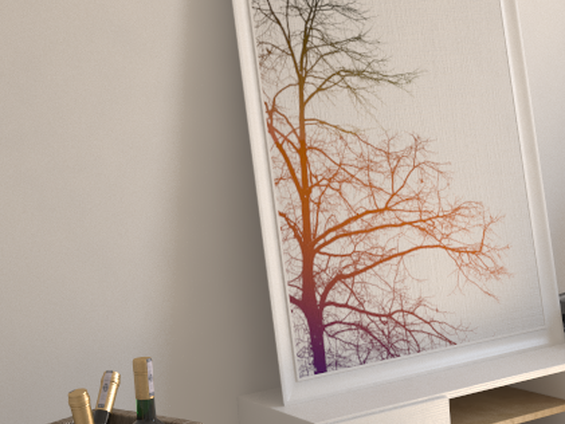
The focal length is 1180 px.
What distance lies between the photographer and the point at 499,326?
2974 mm

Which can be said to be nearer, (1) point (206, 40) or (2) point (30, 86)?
(2) point (30, 86)

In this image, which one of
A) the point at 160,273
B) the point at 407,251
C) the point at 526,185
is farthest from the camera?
the point at 526,185

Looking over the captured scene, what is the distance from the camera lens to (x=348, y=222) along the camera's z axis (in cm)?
276

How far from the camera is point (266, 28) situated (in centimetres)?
269

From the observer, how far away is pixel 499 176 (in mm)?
3012

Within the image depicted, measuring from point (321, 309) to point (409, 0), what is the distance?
31.6 inches

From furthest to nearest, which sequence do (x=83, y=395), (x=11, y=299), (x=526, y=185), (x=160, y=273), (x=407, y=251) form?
(x=526, y=185), (x=407, y=251), (x=160, y=273), (x=11, y=299), (x=83, y=395)

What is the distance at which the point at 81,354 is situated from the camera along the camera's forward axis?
2548mm

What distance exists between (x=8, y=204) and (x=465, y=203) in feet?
3.72

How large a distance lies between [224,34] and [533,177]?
922 mm

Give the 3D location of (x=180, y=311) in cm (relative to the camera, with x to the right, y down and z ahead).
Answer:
(-23, 22, 267)

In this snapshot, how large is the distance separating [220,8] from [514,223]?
95 centimetres

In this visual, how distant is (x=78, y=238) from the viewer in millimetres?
2534

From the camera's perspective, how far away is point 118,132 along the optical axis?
8.44ft

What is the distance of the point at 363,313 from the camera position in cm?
276

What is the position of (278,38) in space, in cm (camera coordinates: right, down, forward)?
(-1, -40, 270)

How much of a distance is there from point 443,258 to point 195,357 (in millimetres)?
661

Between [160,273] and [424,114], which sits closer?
[160,273]

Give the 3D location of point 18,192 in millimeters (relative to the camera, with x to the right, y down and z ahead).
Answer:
(-549, -41, 2459)

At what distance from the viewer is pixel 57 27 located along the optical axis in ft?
8.16

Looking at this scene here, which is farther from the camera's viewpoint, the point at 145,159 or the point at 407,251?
the point at 407,251

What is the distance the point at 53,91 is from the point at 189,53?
13.3 inches
